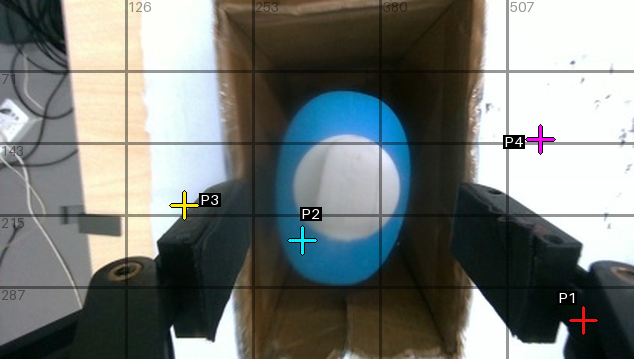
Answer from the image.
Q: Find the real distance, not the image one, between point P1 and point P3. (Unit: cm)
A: approx 30.9 cm
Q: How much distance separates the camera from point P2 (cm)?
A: Maybe 12.6 cm.
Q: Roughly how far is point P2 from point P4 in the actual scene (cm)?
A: I get 25.9 cm.
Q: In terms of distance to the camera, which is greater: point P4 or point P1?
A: The farther one is point P4.
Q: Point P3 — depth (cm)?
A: Point P3 sits about 31.3 cm away.
